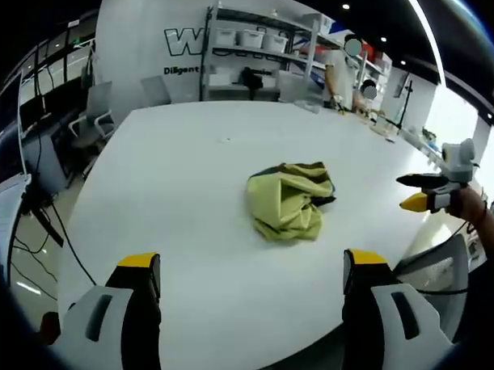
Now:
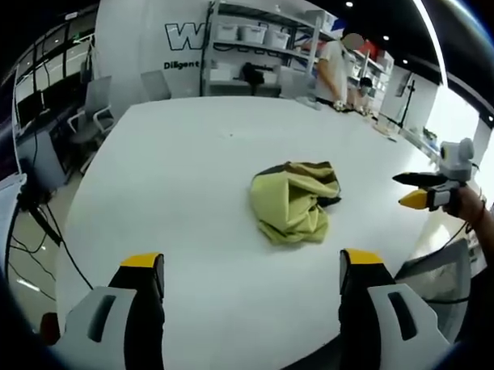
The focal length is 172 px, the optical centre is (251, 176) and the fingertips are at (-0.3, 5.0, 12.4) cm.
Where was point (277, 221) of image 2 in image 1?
[271, 219]
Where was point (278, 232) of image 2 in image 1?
[272, 229]
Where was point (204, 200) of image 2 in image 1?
[202, 201]
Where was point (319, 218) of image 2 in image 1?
[312, 216]
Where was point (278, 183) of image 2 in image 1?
[271, 183]
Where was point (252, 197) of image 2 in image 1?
[248, 197]
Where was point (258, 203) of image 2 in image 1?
[253, 202]
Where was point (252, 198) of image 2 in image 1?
[248, 198]
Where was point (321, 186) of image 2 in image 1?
[314, 185]
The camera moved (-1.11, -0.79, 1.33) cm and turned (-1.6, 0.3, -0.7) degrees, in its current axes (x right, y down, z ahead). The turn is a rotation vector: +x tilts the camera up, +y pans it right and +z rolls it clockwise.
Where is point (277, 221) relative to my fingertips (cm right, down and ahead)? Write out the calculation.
Same point in image 1: (271, 219)
Lens distortion: small
Without the rotation = (271, 219) rotated by (1.6, -0.3, 0.7) degrees = (269, 214)
Shift in x = 269 - 277 = -8 px, too small to triangulate
Depth ≈ 26.0 cm
Right of the camera ≈ 4.1 cm
Down from the camera ≈ 7.1 cm
From the fingertips = (right, down, depth) - fingertips = (4.1, 7.1, 26.0) - (-0.3, 5.0, 12.4) = (4.4, 2.1, 13.6) cm
Between the fingers? no
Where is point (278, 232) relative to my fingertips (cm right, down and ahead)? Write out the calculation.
Same point in image 1: (272, 229)
Lens distortion: small
Without the rotation = (272, 229) rotated by (1.6, -0.3, 0.7) degrees = (270, 224)
Shift in x = 270 - 278 = -8 px, too small to triangulate
Depth ≈ 27.3 cm
Right of the camera ≈ 4.5 cm
Down from the camera ≈ 9.3 cm
From the fingertips = (right, down, depth) - fingertips = (4.5, 9.3, 27.3) - (-0.3, 5.0, 12.4) = (4.8, 4.3, 14.9) cm
Between the fingers? no
